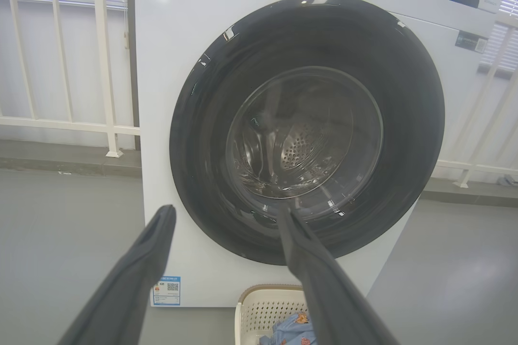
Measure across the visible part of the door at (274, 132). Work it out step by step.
Physical size ≈ 47.3 cm
Edge pixels: (170, 132), (442, 132)
Apparent size = 442 - 170 = 272 px
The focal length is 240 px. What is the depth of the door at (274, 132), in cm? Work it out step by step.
Distance = focal length × physical size / apparent size = 240 × 47.3 / 272 = 41.7 cm
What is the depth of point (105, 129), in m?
1.31
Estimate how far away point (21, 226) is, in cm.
86.9
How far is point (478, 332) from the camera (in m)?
0.67
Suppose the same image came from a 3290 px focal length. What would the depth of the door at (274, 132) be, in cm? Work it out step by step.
Distance = focal length × physical size / apparent size = 3290 × 47.3 / 272 = 572.1 cm
